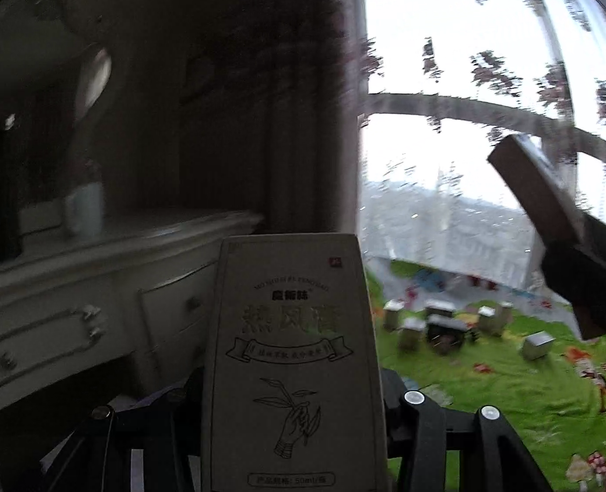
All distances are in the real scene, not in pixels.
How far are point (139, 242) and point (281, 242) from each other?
0.346 m

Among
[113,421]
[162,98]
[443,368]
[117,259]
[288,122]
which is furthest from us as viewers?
[162,98]

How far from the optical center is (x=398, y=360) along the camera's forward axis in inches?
16.12

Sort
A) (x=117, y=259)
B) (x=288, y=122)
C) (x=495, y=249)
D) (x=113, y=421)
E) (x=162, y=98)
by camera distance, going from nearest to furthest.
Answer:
(x=113, y=421)
(x=117, y=259)
(x=288, y=122)
(x=495, y=249)
(x=162, y=98)

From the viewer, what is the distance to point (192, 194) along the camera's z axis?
2.672ft

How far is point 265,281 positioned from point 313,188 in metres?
0.549

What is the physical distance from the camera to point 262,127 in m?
0.626

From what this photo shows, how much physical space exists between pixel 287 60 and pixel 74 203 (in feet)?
1.865

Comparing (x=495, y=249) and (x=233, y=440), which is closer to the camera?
(x=233, y=440)

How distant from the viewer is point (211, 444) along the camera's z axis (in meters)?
0.056

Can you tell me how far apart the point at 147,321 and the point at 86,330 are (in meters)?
0.117

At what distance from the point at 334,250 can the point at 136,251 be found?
0.365 meters

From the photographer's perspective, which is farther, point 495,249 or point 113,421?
point 495,249

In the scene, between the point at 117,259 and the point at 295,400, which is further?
the point at 117,259

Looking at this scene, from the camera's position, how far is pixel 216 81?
70.9 cm

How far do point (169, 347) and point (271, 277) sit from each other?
1.535 ft

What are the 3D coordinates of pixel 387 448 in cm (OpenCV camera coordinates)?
(2.4, 5.6, 5.7)

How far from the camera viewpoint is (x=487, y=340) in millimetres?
463

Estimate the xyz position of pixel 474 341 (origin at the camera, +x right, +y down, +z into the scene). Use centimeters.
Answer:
(36.7, 19.1, 46.2)

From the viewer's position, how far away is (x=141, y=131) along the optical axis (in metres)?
0.712

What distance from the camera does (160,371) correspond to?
0.430 m

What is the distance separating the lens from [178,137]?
2.725 feet

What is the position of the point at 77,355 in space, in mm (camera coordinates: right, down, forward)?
(-370, 169, 299)
